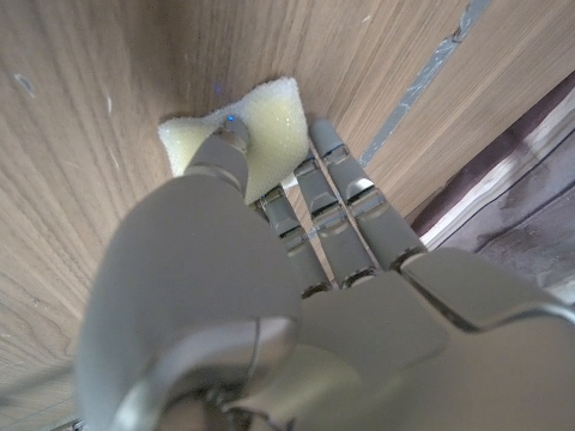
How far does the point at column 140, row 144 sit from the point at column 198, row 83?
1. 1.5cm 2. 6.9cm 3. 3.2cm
3.
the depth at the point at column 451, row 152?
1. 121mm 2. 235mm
2.
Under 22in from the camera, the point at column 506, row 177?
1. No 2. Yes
2.
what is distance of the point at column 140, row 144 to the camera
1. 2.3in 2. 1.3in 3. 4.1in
3.
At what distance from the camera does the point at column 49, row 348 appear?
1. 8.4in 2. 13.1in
1.
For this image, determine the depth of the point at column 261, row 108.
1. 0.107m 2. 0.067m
1.
